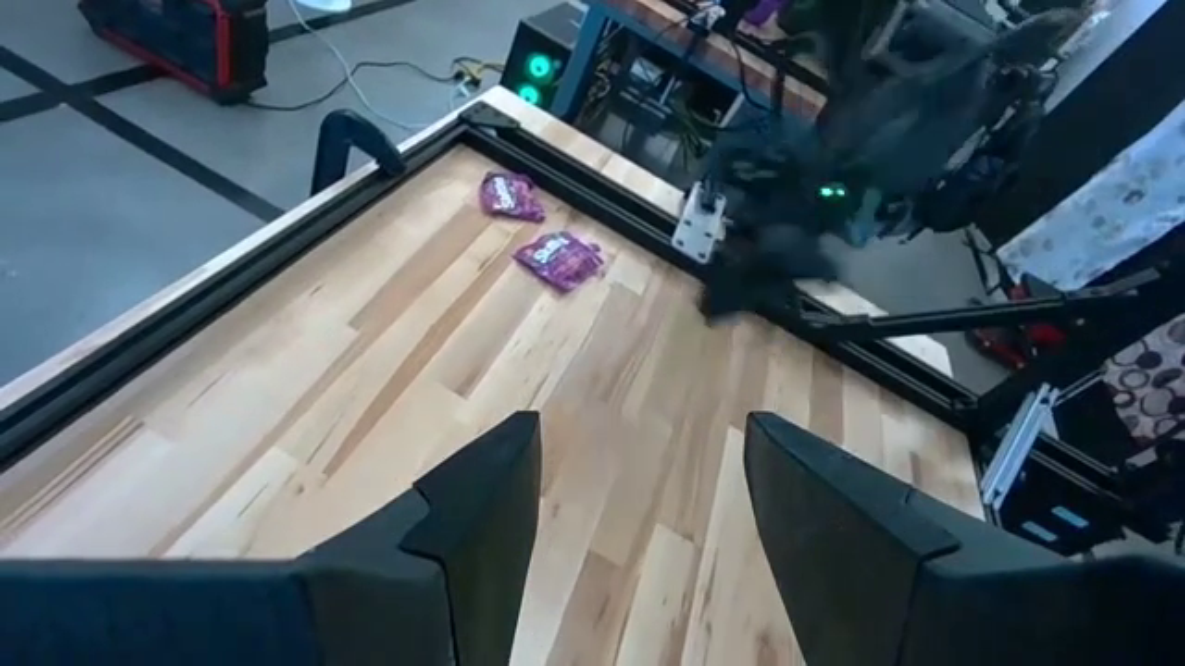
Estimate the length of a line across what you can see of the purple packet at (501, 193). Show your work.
Actual span ≈ 6.7 cm
Edge pixels: (480, 190), (538, 200)
Apparent span = √((538 − 480)² + (200 − 190)²) = 59 px
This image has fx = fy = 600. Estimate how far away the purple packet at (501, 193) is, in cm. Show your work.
Depth = focal length × actual span ÷ apparent span = 600 × 6.7 ÷ 59 = 68.1 cm
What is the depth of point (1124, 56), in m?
3.08
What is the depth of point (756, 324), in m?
0.72
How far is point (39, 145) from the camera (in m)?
1.56
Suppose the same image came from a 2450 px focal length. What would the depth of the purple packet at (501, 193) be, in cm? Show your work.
Depth = focal length × actual span ÷ apparent span = 2450 × 6.7 ÷ 59 = 278.2 cm
